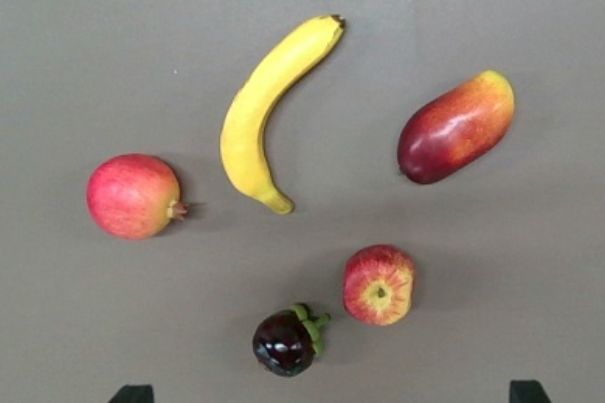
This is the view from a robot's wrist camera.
[request] will need to grip the red fruit located at (132, 192), how wide is it
Reply in plain English.
[reply] About 75 mm, judging by the image.
[request] Find the true width of the apple located at (377, 285). Reply in plain English.
[reply] Best guess: 62 mm.
[request] Find the distance between the red fruit located at (132, 192) and the camera. Reply in plain English.
[reply] Roughly 516 mm.
[request] What's the distance from my viewpoint to the banana? Reply in plain English.
[reply] It's roughly 521 mm from the lens.
[request] please estimate depth for the apple located at (377, 285)
Reply in plain English.
[reply] About 528 mm from the camera.
